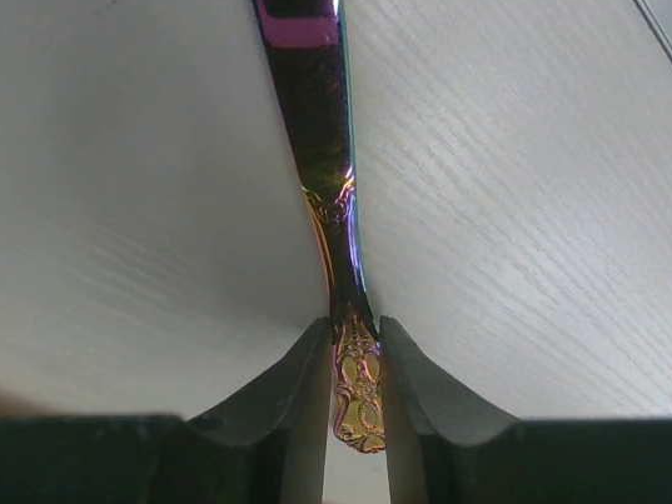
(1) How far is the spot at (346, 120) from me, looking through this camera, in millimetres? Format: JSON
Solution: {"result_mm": 115}
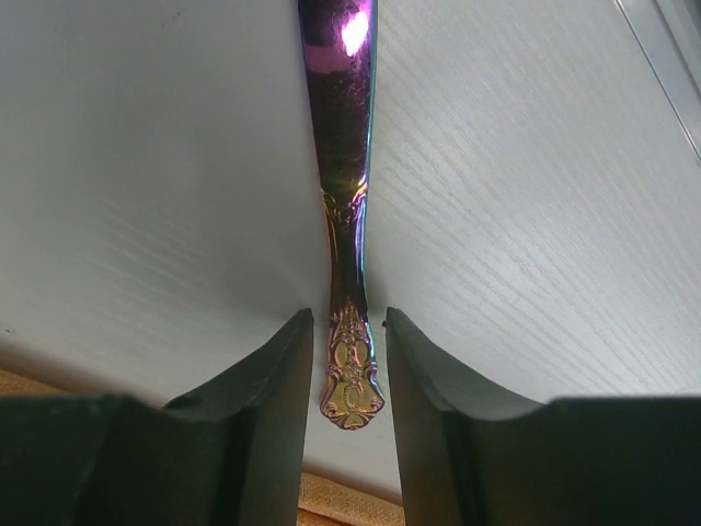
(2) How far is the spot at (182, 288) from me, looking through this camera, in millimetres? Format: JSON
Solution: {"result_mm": 137}
